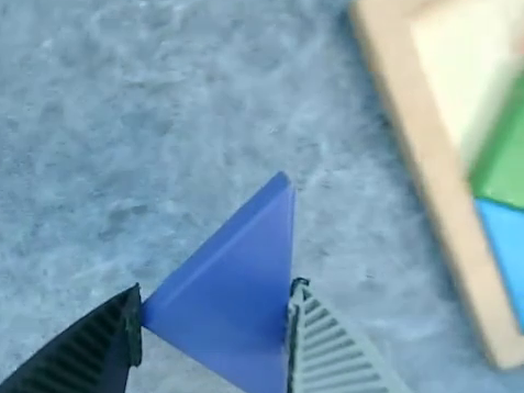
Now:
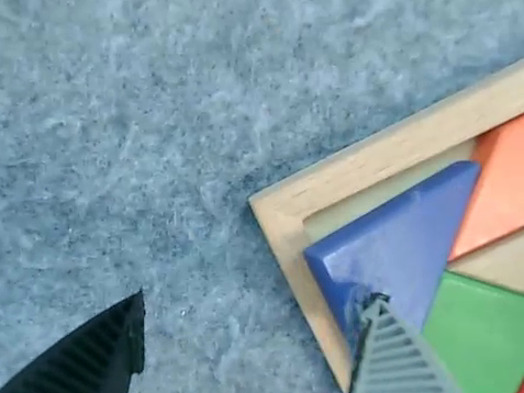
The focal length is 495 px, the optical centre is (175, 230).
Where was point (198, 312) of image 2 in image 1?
[284, 133]
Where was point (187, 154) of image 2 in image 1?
out of view
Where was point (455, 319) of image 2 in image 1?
out of view
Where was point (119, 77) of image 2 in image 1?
out of view
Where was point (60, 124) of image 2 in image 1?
out of view
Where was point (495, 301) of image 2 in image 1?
out of view
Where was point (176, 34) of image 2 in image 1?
out of view
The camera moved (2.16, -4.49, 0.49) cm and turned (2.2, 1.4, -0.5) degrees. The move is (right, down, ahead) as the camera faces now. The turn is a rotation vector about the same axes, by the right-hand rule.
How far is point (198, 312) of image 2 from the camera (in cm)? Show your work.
Match in image 1: (284, 133)
Lens distortion: small
Without the rotation = (284, 133) rotated by (-2.2, -1.4, 0.5) degrees = (271, 154)
Parallax in y = 154 - 312 = -158 px
Pixels from centre = 154 - 230 = -76 px
Depth = (focal length · move down - pixels from centre · move ahead) / parallax = (495 · (-4.49) - (-76) · 0.49) / (-158) = (-2222.55 - (-37.24)) / (-158) = -2185.31 / (-158) = 13.8 cm
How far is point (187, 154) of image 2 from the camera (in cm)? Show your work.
Match in image 1: out of view, so can't triangulate
Depth by eye ≈ 12.8 cm
